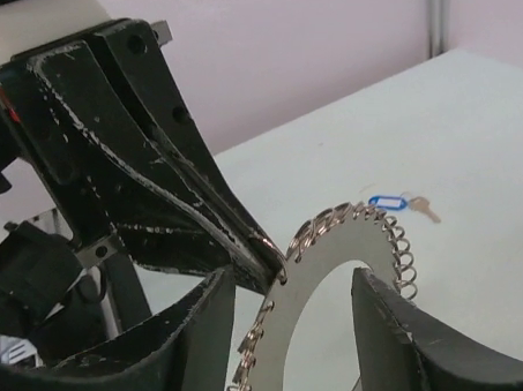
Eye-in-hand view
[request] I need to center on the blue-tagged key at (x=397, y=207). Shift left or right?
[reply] right
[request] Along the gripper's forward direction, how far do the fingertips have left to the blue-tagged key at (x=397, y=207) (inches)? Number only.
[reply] 11.5
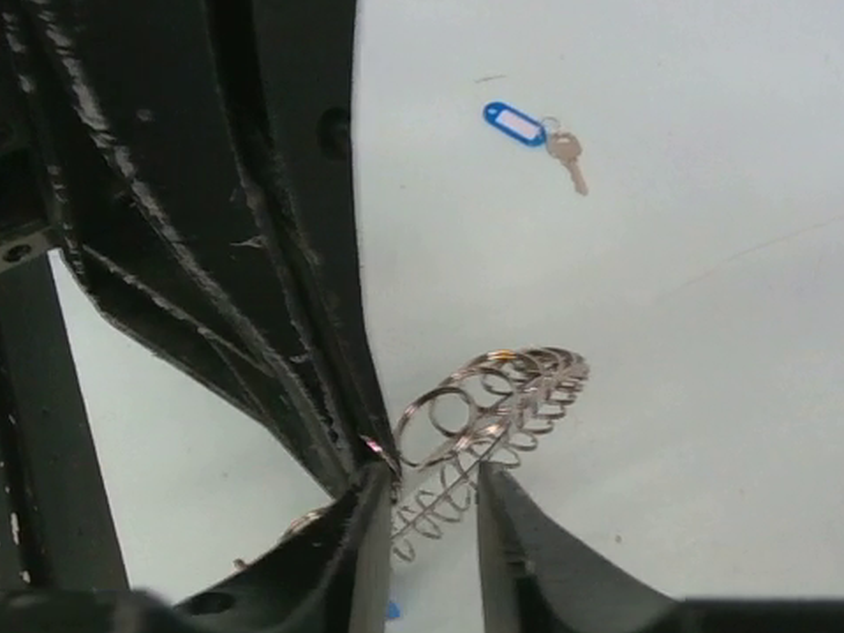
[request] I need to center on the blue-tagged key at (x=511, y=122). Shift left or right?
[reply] right
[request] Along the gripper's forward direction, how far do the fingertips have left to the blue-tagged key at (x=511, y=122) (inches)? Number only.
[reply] 14.7
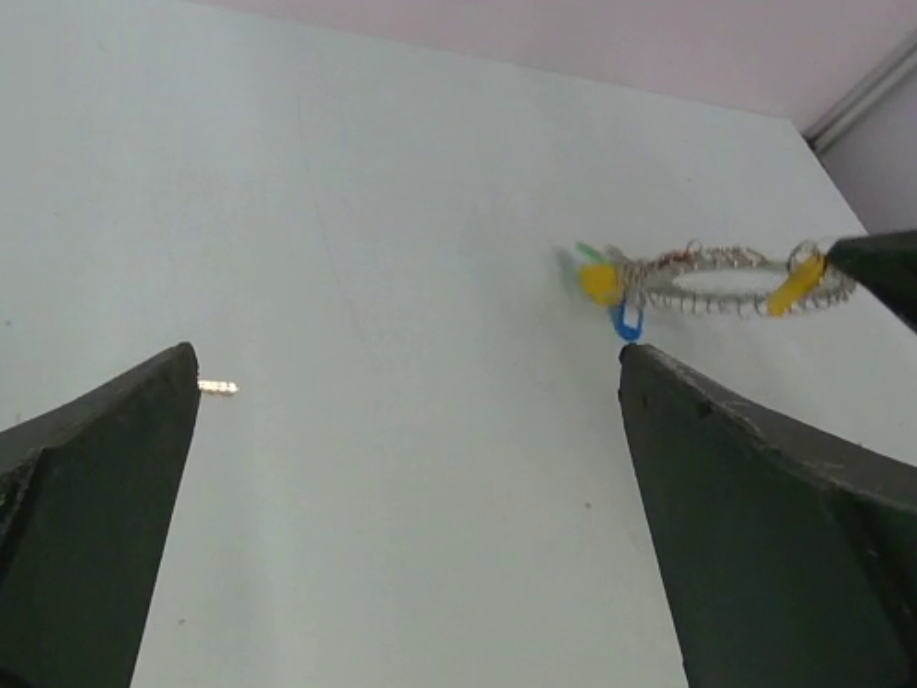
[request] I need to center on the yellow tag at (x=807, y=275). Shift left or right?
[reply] right
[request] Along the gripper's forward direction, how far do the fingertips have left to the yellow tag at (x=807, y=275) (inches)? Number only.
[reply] 7.4
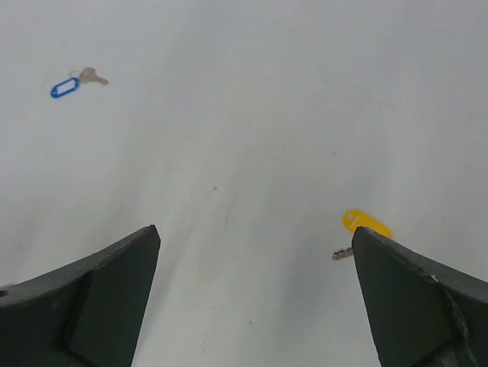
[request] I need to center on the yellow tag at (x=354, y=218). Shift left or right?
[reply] right
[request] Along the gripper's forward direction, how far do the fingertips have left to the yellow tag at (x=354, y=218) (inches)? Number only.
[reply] 4.1
